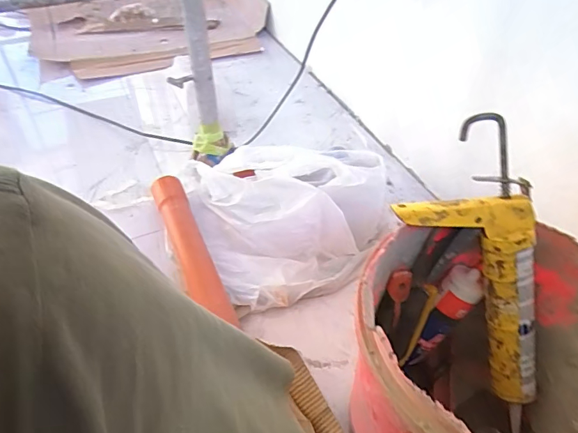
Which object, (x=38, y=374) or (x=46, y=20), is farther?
(x=46, y=20)

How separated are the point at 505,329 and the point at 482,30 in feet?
2.320

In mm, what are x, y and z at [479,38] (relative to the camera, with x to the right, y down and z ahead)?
(419, -391, 976)

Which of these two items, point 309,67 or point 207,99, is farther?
point 309,67

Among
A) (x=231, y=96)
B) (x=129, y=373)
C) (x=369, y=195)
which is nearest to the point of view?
(x=129, y=373)

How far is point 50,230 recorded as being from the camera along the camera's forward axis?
15.4cm

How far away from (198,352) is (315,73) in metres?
1.224

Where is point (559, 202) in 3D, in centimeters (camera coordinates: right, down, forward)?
(41.2, -2.1, 67.8)

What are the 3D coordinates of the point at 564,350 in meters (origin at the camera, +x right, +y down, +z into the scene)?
(0.336, 0.163, 0.542)

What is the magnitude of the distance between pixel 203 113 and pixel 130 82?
0.444 meters

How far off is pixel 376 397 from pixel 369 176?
451 millimetres

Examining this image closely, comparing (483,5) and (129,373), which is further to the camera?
(483,5)

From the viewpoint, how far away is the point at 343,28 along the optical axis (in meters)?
1.086

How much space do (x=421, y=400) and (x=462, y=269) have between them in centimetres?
25.6

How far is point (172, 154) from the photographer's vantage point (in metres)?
1.101

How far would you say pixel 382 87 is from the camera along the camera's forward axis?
1246 millimetres

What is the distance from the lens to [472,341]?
26.98 inches

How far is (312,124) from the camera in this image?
3.916ft

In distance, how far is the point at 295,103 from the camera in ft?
4.120

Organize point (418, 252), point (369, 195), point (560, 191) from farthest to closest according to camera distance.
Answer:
point (369, 195), point (560, 191), point (418, 252)

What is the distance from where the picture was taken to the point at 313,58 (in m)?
1.274

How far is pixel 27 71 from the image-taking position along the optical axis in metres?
1.248

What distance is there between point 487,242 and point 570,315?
0.145 metres
